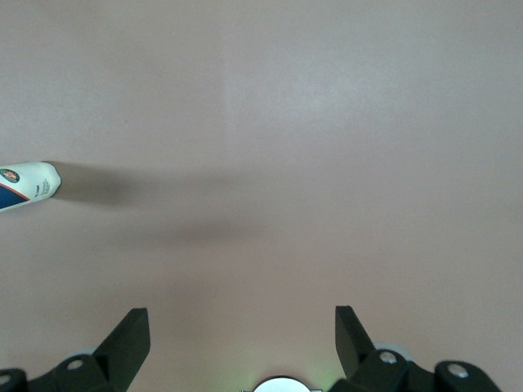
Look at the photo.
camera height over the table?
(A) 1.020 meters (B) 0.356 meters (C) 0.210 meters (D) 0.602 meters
(D) 0.602 meters
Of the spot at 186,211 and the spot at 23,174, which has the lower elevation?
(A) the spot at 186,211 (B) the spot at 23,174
(A) the spot at 186,211
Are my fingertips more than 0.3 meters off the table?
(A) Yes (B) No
(A) Yes
